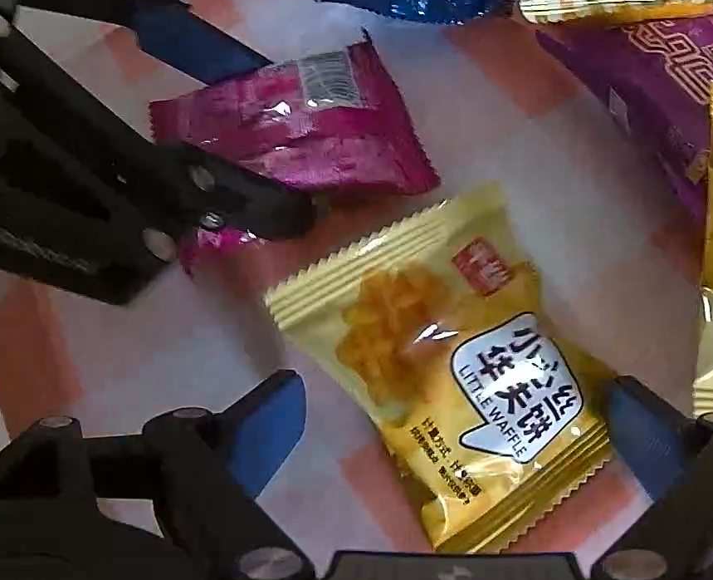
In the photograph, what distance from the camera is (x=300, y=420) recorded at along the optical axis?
0.136m

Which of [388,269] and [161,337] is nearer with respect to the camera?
[388,269]

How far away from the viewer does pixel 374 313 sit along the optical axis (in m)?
0.149

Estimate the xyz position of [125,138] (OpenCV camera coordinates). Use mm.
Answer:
(-50, -31, 122)

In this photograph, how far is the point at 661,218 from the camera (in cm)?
17.4

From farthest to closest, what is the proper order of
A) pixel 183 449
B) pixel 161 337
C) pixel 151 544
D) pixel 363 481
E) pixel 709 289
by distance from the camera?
pixel 161 337
pixel 363 481
pixel 709 289
pixel 183 449
pixel 151 544

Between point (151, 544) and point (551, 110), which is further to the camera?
point (551, 110)

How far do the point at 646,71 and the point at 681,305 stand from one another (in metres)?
0.072

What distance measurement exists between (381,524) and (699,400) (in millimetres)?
83

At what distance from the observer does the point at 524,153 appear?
18.9 cm

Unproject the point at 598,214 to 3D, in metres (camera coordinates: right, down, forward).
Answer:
(0.073, -0.023, 0.177)

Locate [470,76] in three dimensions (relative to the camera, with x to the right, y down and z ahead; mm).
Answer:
(39, -75, 206)

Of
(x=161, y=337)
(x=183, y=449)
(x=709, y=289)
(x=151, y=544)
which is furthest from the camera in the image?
(x=161, y=337)

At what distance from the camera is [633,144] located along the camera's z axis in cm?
18.6

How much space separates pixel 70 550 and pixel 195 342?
0.118 meters

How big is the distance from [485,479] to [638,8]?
14.6cm

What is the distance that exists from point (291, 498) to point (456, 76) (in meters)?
0.148

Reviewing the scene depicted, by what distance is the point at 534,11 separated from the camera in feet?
0.539

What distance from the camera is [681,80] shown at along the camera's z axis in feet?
0.519

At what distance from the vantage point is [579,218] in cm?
17.7

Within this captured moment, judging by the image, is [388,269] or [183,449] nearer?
[183,449]

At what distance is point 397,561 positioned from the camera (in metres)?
0.061

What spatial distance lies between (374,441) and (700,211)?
0.344 ft
